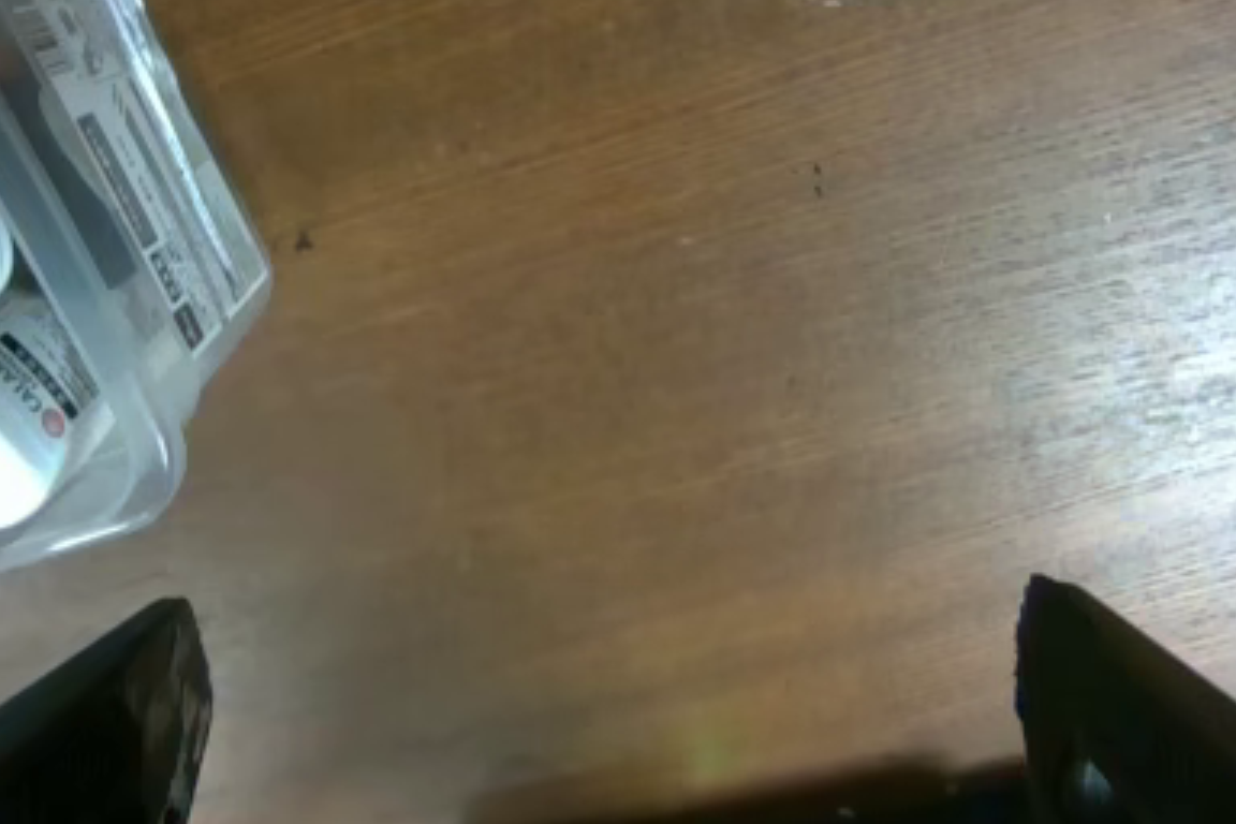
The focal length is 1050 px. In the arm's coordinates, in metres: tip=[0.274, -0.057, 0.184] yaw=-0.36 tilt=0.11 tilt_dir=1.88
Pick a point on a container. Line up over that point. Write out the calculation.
Container: at (4, 30)
Going straight down, the gripper lands at: (626, 160)
Offset right in the image: about -0.119 m
Offset up in the image: about 0.042 m
Image right, in the arm's axes = (cos(yaw), sin(yaw)) = (cos(-0.36), sin(-0.36)) = (0.936, -0.352)
Image up, in the arm's axes = (-sin(yaw), cos(yaw)) = (0.352, 0.936)
Move = offset right * image right + offset up * image up = -0.119 * (0.936, -0.352) + 0.042 * (0.352, 0.936) = (-0.097, 0.081) m
Goal = tip + move = (0.274, -0.057) + (-0.097, 0.081) = (0.177, 0.024) m
Distance to move = sqrt((-0.097)^2 + 0.081^2) = 0.126 m
Lined up before the move (within 0.02 m)? 0.126 >= 0.02, so no
